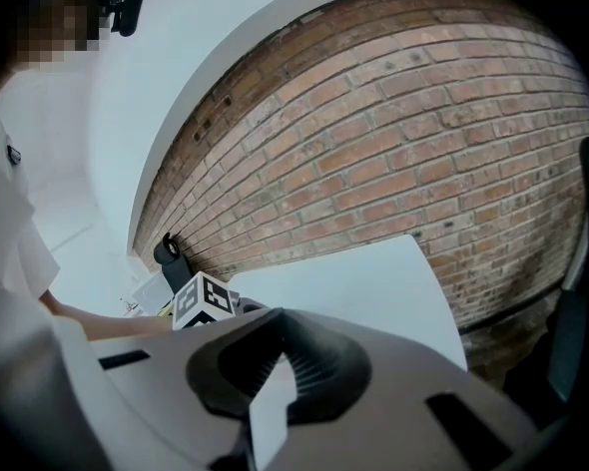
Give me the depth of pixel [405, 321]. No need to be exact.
201 mm
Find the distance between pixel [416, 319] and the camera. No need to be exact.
191 mm
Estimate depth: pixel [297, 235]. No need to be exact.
522 mm
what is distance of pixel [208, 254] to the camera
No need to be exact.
767 mm
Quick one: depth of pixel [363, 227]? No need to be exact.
430 mm
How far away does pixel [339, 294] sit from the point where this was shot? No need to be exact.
340 mm
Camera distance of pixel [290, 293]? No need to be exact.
437 mm
